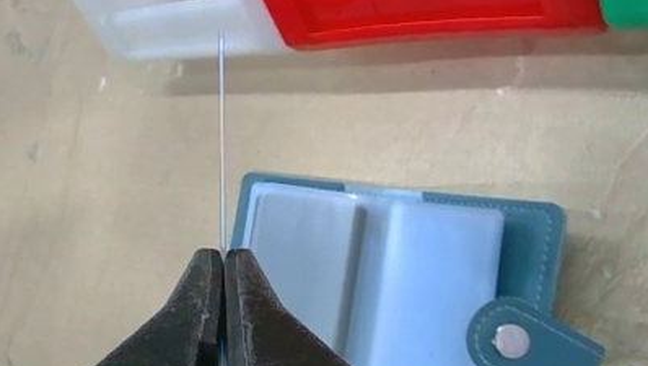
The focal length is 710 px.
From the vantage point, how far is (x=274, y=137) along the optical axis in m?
0.33

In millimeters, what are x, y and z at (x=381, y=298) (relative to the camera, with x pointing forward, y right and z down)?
(271, 21, 43)

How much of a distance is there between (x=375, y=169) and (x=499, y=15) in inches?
3.33

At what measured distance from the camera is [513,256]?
22.7cm

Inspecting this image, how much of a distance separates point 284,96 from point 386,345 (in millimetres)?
124

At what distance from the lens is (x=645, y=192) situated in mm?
230

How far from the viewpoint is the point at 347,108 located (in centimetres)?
30.3

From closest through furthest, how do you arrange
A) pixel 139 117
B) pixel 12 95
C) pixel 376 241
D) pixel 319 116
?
pixel 376 241
pixel 319 116
pixel 139 117
pixel 12 95

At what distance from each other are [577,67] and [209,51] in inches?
6.01

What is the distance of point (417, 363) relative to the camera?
0.25 m

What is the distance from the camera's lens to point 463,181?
0.27 metres

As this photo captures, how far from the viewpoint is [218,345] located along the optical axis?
0.09m

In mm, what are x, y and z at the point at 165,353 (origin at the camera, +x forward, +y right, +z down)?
(86, -20, 21)

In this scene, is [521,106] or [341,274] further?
[341,274]

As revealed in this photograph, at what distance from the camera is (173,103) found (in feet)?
1.22

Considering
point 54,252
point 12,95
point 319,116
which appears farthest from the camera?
point 12,95

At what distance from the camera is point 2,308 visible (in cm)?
45.9

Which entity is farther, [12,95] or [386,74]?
[12,95]

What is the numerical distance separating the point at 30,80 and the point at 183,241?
20.3cm

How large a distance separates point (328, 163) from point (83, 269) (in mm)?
185

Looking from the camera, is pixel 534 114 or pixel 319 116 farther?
pixel 319 116

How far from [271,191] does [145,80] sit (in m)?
0.13

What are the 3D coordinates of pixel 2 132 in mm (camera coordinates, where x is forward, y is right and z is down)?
(488, -233, -37)
